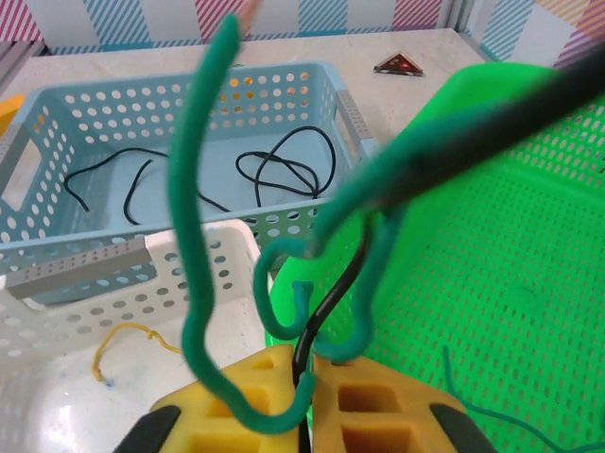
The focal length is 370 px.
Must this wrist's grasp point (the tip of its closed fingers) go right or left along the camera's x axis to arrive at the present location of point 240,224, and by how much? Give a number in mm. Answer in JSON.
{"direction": "left", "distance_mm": 39}

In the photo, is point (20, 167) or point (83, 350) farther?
point (20, 167)

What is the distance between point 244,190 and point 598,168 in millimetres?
341

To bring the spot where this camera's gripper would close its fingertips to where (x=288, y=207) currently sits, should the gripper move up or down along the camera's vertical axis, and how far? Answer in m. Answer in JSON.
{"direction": "up", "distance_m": 0.049}

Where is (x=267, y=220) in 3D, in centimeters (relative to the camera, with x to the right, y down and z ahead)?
(-2.1, -0.5, 25.5)

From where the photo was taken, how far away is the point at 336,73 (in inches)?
14.52

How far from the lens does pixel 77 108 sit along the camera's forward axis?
1.227 feet

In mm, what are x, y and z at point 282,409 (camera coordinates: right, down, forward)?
(-3, 31, 63)

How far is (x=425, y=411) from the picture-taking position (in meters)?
0.061

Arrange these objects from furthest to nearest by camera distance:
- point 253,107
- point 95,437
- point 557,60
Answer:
1. point 557,60
2. point 253,107
3. point 95,437

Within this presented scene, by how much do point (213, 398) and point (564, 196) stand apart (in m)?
0.411

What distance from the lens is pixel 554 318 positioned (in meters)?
0.280

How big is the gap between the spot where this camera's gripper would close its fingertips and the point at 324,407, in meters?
0.030

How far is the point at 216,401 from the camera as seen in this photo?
66 mm

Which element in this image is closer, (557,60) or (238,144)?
(238,144)

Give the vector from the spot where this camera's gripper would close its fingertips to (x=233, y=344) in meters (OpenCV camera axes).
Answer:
(-0.049, 0.050, 0.177)

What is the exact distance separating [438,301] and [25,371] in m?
0.305

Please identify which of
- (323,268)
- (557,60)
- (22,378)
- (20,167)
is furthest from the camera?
(557,60)

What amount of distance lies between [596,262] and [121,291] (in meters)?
0.376

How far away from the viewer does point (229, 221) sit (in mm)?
241

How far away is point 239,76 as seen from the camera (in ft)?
1.255

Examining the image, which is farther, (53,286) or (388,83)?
(388,83)

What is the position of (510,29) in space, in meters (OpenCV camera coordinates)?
(0.324, -0.302, 0.560)

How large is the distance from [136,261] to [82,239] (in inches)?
1.43

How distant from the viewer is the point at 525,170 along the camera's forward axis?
1.248ft

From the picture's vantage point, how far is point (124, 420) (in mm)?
238

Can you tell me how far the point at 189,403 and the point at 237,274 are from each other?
0.679 ft
